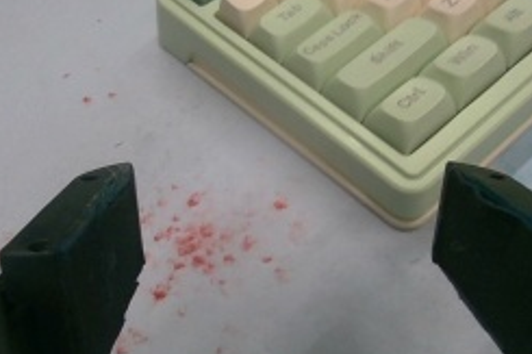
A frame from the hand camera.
> Is the Ctrl key @ <415, 109> more than 0.0096 metres wide, edge to edge?
Options: No | Yes
Yes
